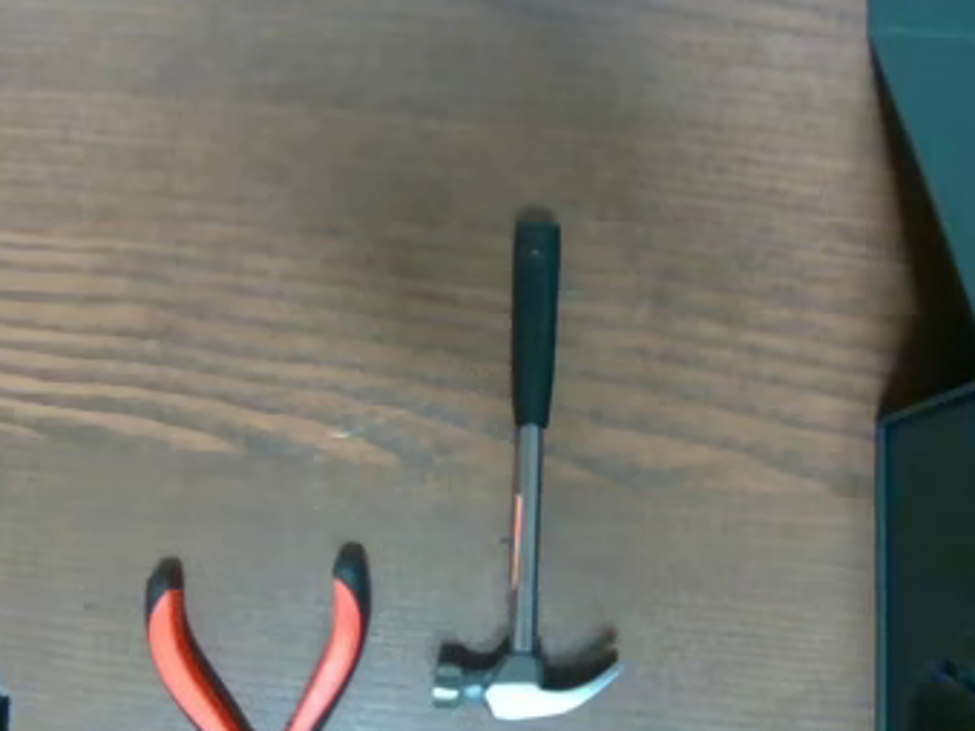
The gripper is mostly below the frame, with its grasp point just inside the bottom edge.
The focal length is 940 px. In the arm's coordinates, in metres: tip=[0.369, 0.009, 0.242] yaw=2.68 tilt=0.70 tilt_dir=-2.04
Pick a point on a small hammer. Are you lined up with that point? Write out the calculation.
Small hammer: at (499, 677)
Going straight down, the gripper lands at: (446, 630)
Offset right in the image ~ 0.019 m
Offset up in the image ~ -0.015 m
Image right, in the arm's axes = (cos(yaw), sin(yaw)) = (cos(2.68), sin(2.68)) = (-0.895, 0.445)
Image up, in the arm's axes = (-sin(yaw), cos(yaw)) = (-0.445, -0.895)
Move = offset right * image right + offset up * image up = 0.019 * (-0.895, 0.445) + (-0.015) * (-0.445, -0.895) = (-0.010, 0.022) m
Goal = tip + move = (0.369, 0.009) + (-0.010, 0.022) = (0.359, 0.031) m
Length of the move = sqrt((-0.010)**2 + 0.022**2) = 0.024 m
Lined up (within 0.02 m)? 0.024 >= 0.02, so no
